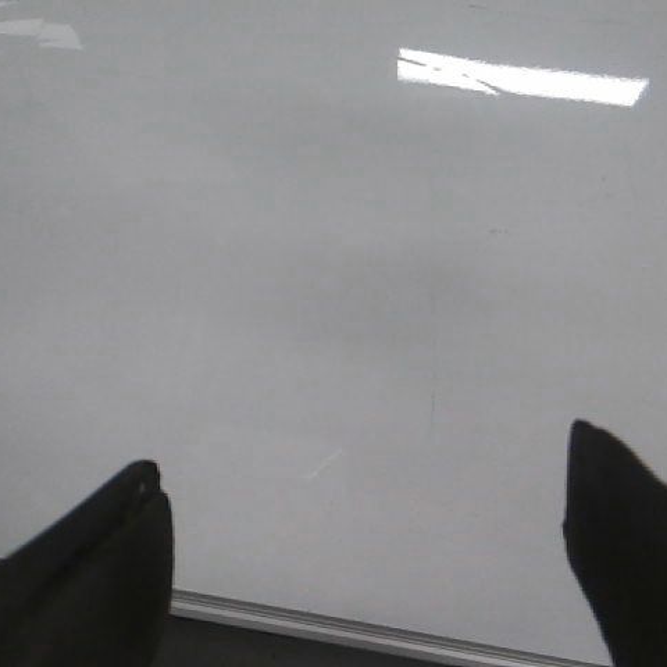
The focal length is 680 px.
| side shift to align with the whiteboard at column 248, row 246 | 2.4 in left |
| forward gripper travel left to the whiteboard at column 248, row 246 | 9.6 in |
